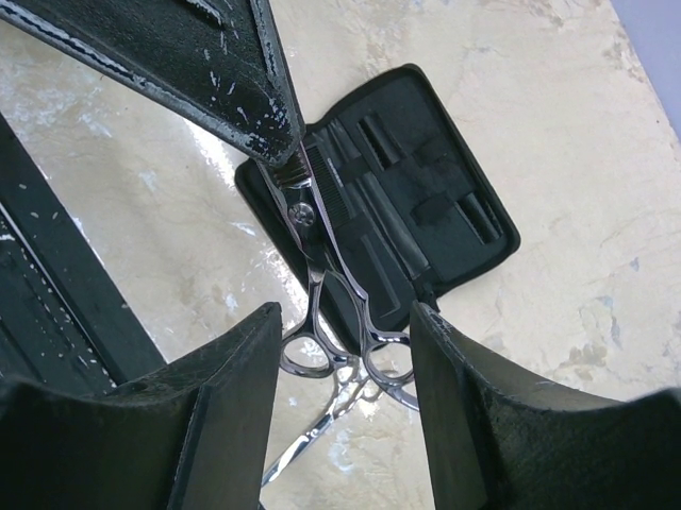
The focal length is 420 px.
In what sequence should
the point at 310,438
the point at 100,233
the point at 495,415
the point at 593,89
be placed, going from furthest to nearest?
the point at 593,89, the point at 310,438, the point at 100,233, the point at 495,415

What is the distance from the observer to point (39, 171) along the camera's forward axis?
1.119 ft

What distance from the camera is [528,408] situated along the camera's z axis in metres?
0.052

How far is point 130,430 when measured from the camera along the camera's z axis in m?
0.047

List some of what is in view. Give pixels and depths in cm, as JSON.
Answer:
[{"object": "open black case", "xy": [447, 181], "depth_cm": 41.5}]

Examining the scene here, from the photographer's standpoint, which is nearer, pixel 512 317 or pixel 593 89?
pixel 512 317

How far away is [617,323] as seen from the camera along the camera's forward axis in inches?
20.40

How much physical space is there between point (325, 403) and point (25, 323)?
0.258m

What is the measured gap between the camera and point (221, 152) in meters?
0.386

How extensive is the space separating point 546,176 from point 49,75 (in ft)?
1.691

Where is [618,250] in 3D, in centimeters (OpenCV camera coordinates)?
(34.4, -1.5, 52.8)

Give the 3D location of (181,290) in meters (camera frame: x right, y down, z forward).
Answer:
(-0.147, 0.026, 0.367)

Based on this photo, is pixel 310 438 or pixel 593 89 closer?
pixel 310 438

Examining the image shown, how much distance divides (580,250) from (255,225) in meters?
0.388

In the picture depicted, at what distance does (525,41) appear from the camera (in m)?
0.507

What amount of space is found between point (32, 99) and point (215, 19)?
1.135 ft

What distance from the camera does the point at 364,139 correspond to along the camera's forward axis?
41.2cm

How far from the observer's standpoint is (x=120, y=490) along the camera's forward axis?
0.051 metres
